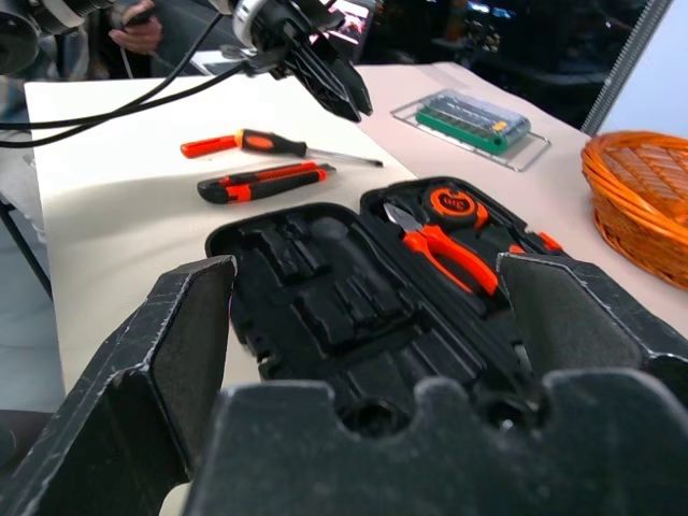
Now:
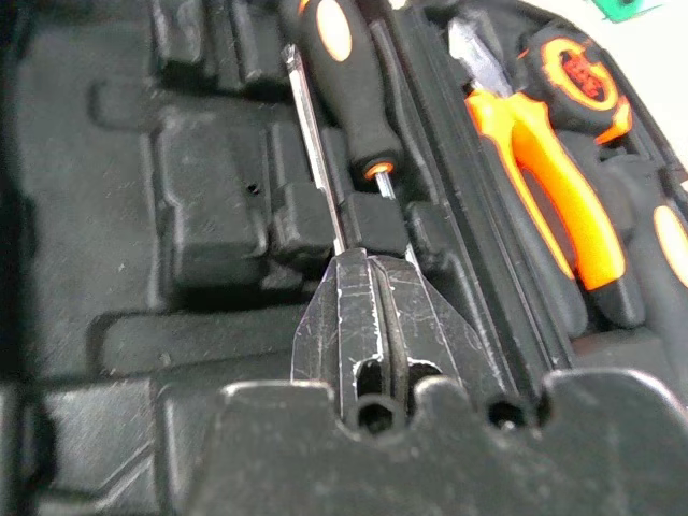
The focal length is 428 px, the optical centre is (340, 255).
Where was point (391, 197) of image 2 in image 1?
[388, 290]
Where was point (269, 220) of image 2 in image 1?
[350, 314]
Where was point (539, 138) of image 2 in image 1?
[441, 240]
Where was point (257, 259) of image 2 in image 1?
[352, 328]
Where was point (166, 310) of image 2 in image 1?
[329, 357]
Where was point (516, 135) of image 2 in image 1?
[430, 244]
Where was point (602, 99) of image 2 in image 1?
[468, 208]
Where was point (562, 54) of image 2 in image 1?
[439, 197]
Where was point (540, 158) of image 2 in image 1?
[446, 250]
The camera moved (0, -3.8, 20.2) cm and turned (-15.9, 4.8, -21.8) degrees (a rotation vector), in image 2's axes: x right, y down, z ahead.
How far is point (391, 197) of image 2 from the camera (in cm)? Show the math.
Match in image 1: (388, 290)
Lens distortion: small
Corrected for the turn = (388, 290) rotated by (15.9, -4.8, 21.8) degrees = (359, 182)
Parallax in x = 359 - 391 = -32 px
Pixels from centre = 359 - 340 = 19 px
Depth = (focal length * move right - pixels from centre * move ahead) / parallax = (428 * 0 - 19 * 20.2) / (-32) = (0 - 383.8) / (-32) = -383.8 / (-32) = 12.0 cm
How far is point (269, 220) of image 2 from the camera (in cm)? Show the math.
Match in image 1: (350, 314)
Lens distortion: small
Corrected for the turn = (350, 314) rotated by (15.9, -4.8, 21.8) degrees = (315, 190)
Parallax in x = 315 - 269 = 46 px
Pixels from centre = 315 - 340 = -25 px
Depth = (focal length * move right - pixels from centre * move ahead) / parallax = (428 * 0 - (-25) * 20.2) / 46 = (0 - (-505)) / 46 = 505 / 46 = 11.0 cm
